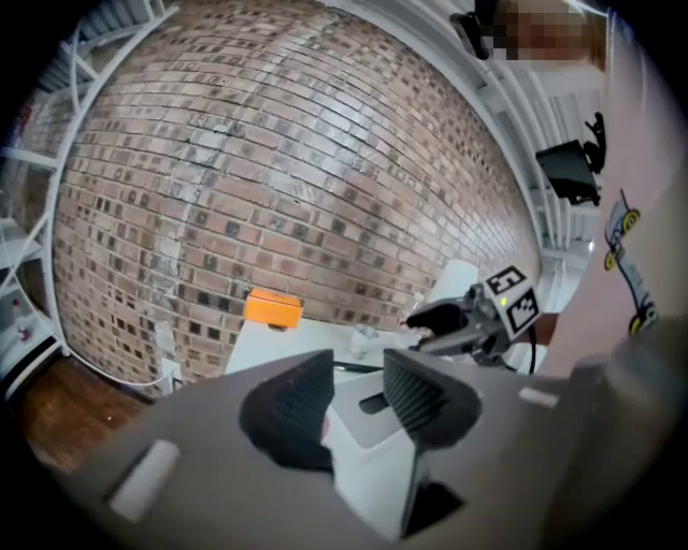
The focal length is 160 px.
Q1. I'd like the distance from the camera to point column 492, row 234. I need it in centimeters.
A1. 96.5 cm

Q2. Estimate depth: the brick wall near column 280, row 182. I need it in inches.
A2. 18.1 in

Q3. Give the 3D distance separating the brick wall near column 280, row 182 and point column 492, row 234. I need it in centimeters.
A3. 142.6 cm

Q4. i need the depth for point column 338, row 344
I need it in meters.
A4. 0.535 m

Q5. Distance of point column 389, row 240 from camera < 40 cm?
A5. no

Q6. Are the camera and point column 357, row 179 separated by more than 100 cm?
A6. no

